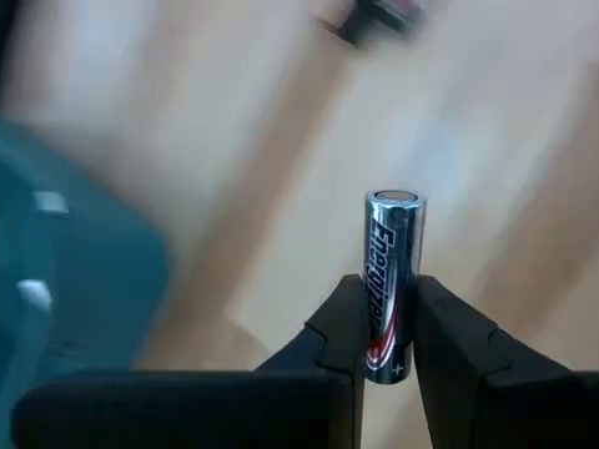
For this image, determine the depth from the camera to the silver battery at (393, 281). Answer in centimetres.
Approximately 9.3 centimetres.

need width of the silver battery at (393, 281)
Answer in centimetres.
1.1 centimetres

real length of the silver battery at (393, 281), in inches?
Probably 1.9 inches.

